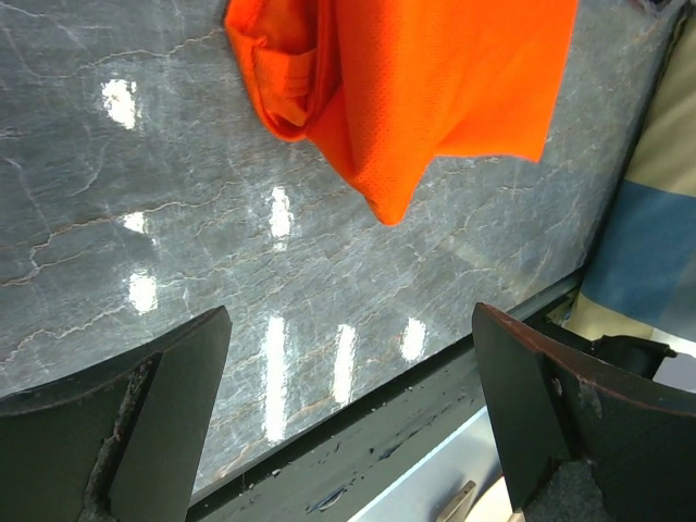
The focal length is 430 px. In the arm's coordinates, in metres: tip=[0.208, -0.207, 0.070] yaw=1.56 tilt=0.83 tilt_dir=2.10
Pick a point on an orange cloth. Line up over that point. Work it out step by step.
Orange cloth: pixel (395, 84)
Where the gripper would land: (250, 254)
Error right in the image ~ 0.030 m
Error up in the image ~ 0.072 m
Image right, in the arm's axes = (cos(yaw), sin(yaw)) = (cos(1.56), sin(1.56)) = (0.011, 1.000)
Image up, in the arm's axes = (-sin(yaw), cos(yaw)) = (-1.000, 0.011)
Move = error right * image right + error up * image up = 0.030 * (0.011, 1.000) + 0.072 * (-1.000, 0.011) = (-0.072, 0.031) m
Target = tip + move = (0.208, -0.207) + (-0.072, 0.031) = (0.136, -0.176) m
Length of the move = sqrt((-0.072)**2 + 0.031**2) = 0.078 m
Already lined up (within 0.02 m)? 0.078 >= 0.02, so no
